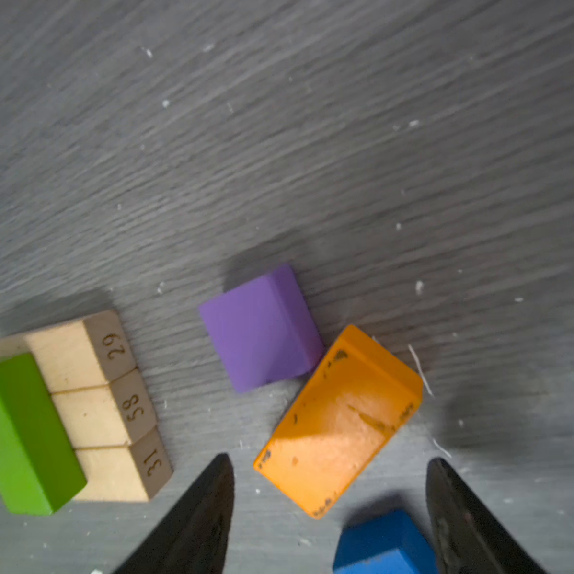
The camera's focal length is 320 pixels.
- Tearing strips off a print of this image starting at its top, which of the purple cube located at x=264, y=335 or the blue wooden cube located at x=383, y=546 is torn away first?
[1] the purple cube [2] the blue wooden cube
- 1
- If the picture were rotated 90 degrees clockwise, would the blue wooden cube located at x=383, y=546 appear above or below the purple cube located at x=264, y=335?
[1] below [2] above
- 1
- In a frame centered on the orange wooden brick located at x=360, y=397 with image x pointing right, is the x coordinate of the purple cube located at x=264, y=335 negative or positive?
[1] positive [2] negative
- 2
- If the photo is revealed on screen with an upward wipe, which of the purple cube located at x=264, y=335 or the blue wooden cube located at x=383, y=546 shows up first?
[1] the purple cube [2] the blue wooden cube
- 2
